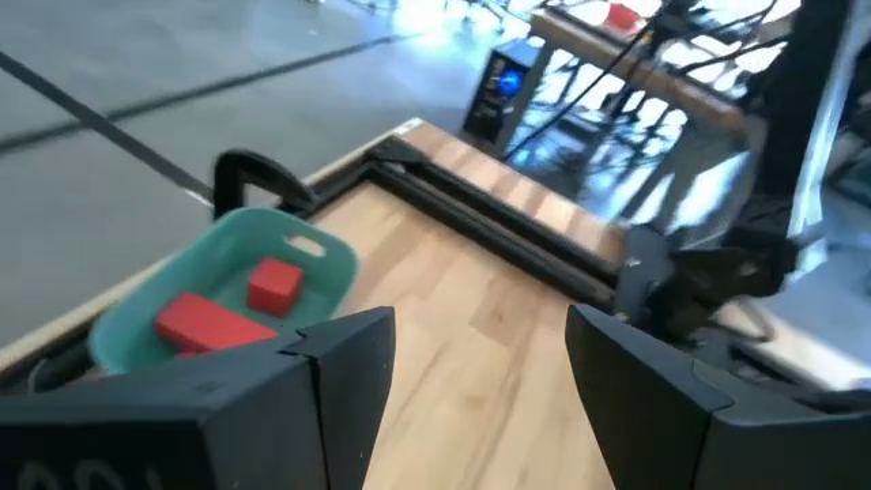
To protect a centred gripper from the red block near (276, 276), on which side should a bumper pad go, left or right? left
Would shoving the red block near (276, 276) rightward bring it closer to the middle of the picture? yes
